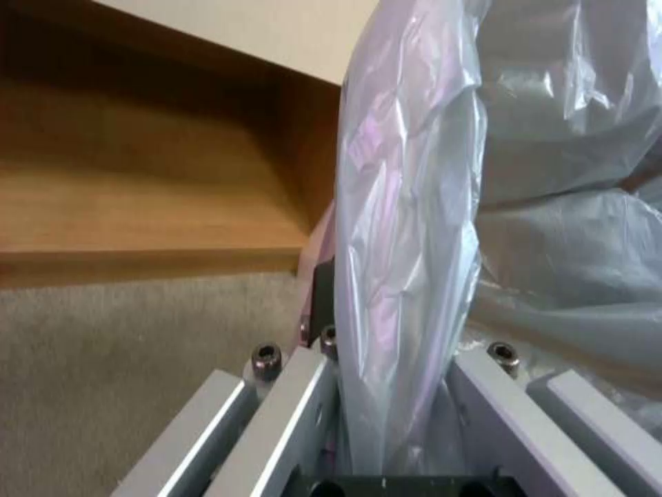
[request] Estimate depth: the spot at (60, 209). I need it in cm. Number only.
[reply] 36.4
[request] If I'm looking through this camera, how far away is the spot at (52, 118), in cm? Number only.
[reply] 41.0
[request] Is it the case that the spot at (254, 297) is closer to the camera than the spot at (113, 407)? Write 1 for yes and 0 for no.
[reply] 0
